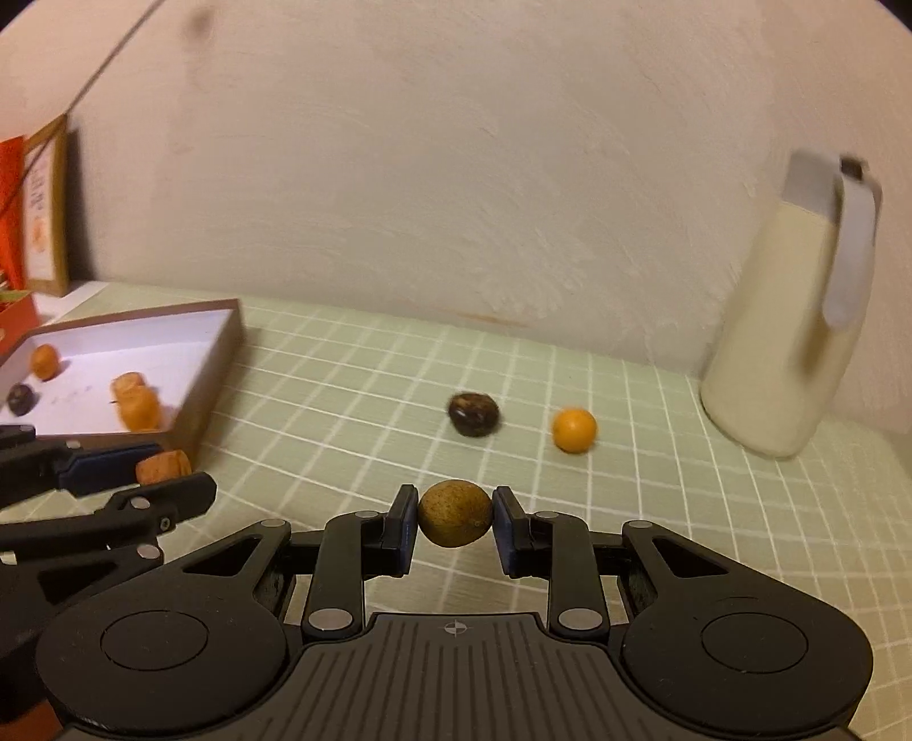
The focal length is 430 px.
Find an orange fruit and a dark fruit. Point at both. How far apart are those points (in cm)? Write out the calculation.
Orange fruit: at (574, 428), depth ≈ 29.9 cm
Dark fruit: at (473, 415), depth ≈ 31.1 cm
Offset in the image plane ≈ 7.3 cm
Depth offset = 31.1 - 29.9 = 1.2 cm
Straight-line distance = √(offset in the image plane² + depth offset²) = √(7.3² + 1.2²) = 7.4 cm
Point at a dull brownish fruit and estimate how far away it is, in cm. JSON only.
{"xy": [454, 511], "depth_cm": 13.0}
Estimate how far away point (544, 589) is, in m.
0.219
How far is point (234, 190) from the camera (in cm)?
45.0
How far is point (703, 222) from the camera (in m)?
0.351
